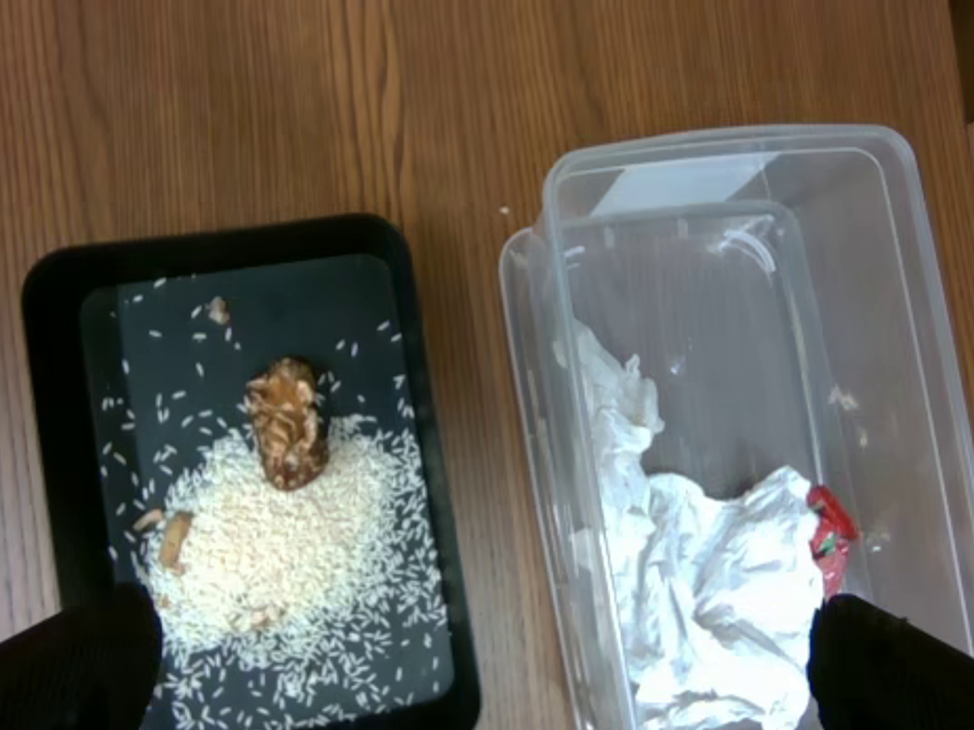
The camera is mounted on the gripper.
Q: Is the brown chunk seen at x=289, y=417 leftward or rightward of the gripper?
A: The answer is left.
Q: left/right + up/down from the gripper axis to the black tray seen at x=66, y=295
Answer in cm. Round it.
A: To center the black tray seen at x=66, y=295 on the tool axis, the gripper moves 22 centimeters to the left and 4 centimeters down.
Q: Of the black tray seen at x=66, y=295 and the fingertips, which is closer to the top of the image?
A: The black tray seen at x=66, y=295 is closer to the top edge than the fingertips.
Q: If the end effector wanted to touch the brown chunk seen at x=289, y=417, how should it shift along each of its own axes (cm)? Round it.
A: It's 10 centimeters to the left, 10 centimeters down and 24 centimeters forward.
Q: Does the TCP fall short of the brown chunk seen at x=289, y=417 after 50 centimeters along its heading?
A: No
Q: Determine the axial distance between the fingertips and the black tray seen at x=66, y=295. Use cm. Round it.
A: The black tray seen at x=66, y=295: 26 centimeters.
